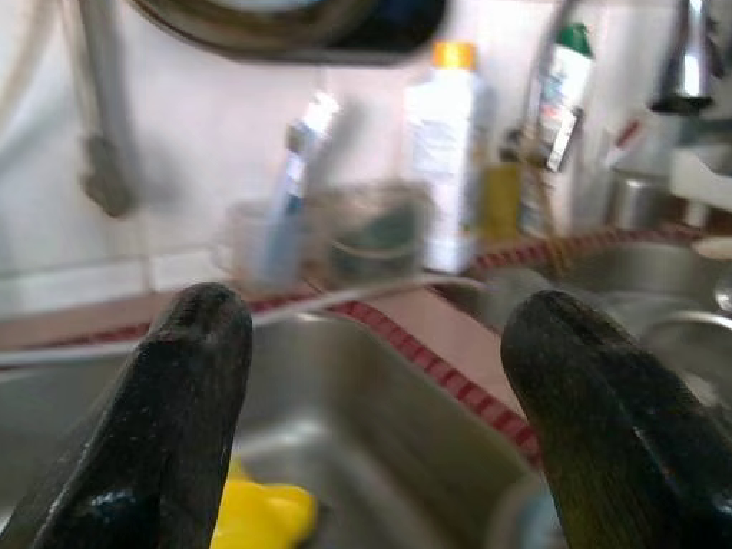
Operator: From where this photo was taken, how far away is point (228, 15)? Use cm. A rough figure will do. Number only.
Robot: 44
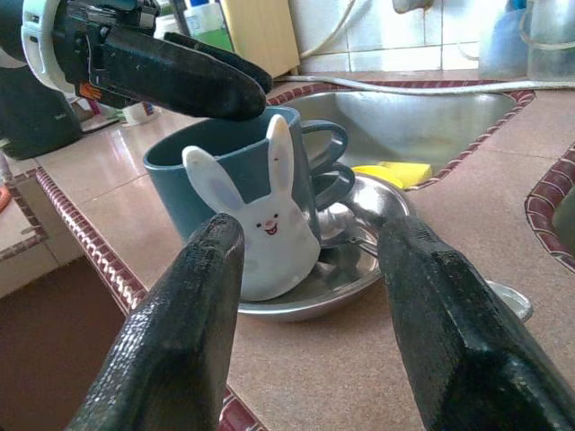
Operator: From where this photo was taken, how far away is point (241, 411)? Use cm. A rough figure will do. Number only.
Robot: 16
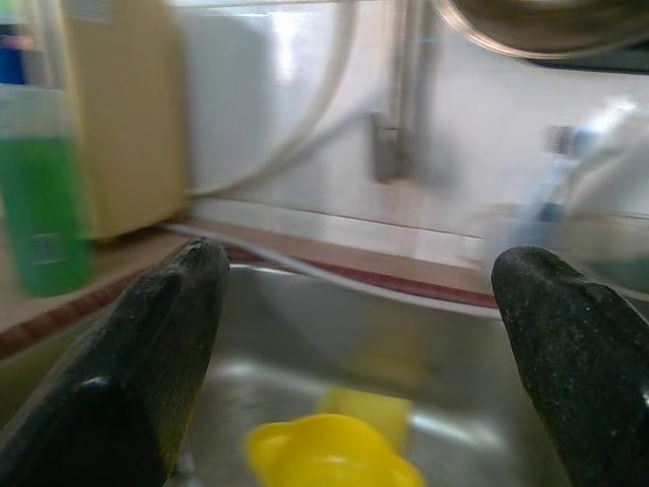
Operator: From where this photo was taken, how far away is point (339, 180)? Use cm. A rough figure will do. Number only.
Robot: 49
